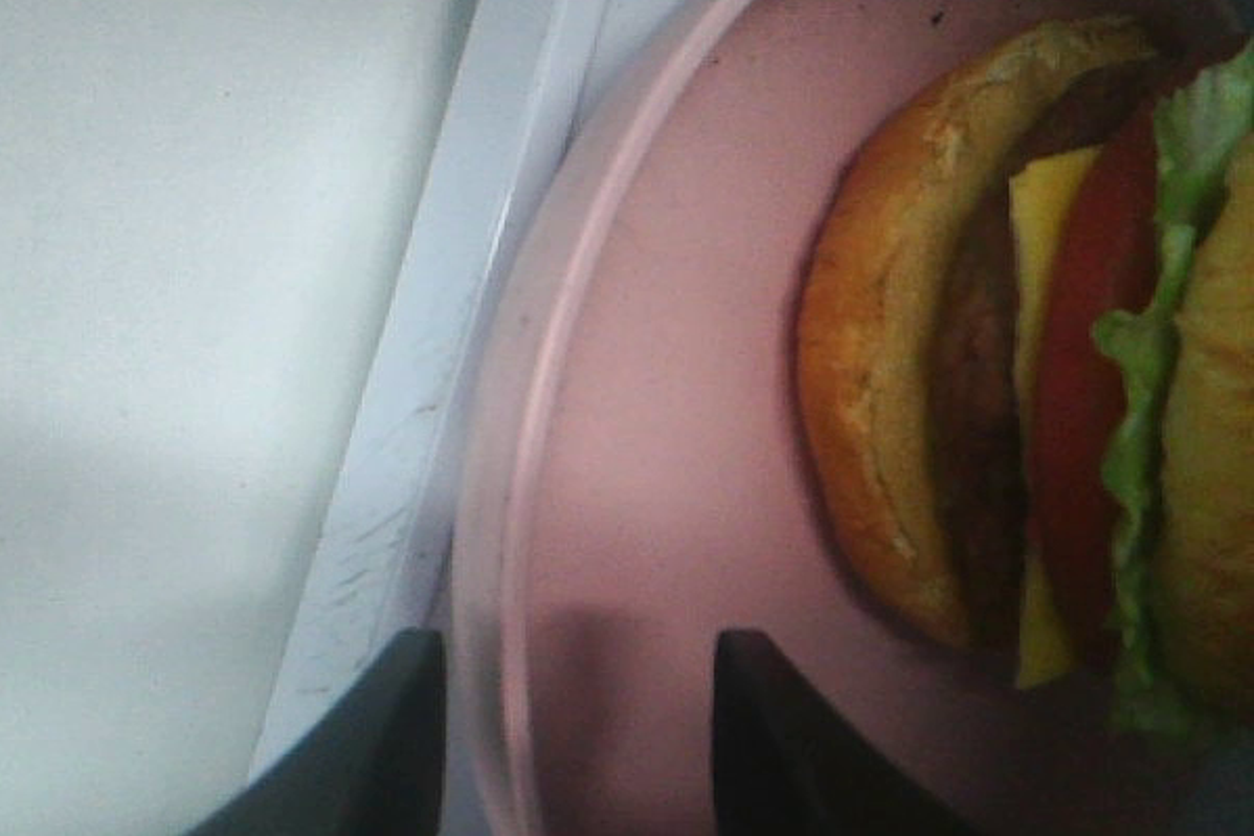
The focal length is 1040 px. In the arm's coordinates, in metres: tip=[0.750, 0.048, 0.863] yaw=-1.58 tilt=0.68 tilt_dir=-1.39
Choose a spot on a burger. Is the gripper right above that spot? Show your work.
Burger: at (1028, 319)
Where the gripper would land: (385, 581)
Error right in the picture ~ 0.068 m
Error up in the picture ~ 0.041 m
Picture right, in the arm's axes = (cos(yaw), sin(yaw)) = (cos(-1.58), sin(-1.58)) = (-0.009, -1.000)
Picture up, in the arm's axes = (-sin(yaw), cos(yaw)) = (1.000, -0.009)
Move = error right * picture right + error up * picture up = 0.068 * (-0.009, -1.000) + 0.041 * (1.000, -0.009) = (0.040, -0.068) m
Target = tip + move = (0.750, 0.048) + (0.040, -0.068) = (0.790, -0.020) m
Distance to move = sqrt(0.040**2 + (-0.068)**2) = 0.079 m
Lined up (within 0.02 m)? 0.079 >= 0.02, so no
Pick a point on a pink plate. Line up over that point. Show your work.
Pink plate: at (637, 518)
Where the gripper would land: (385, 581)
Error right in the picture ~ 0.037 m
Error up in the picture ~ 0.006 m
Picture right, in the arm's axes = (cos(yaw), sin(yaw)) = (cos(-1.58), sin(-1.58)) = (-0.009, -1.000)
Picture up, in the arm's axes = (-sin(yaw), cos(yaw)) = (1.000, -0.009)
Move = error right * picture right + error up * picture up = 0.037 * (-0.009, -1.000) + 0.006 * (1.000, -0.009) = (0.006, -0.037) m
Target = tip + move = (0.750, 0.048) + (0.006, -0.037) = (0.756, 0.011) m
Distance to move = sqrt(0.006**2 + (-0.037)**2) = 0.037 m
Already lined up (within 0.02 m)? 0.037 >= 0.02, so no
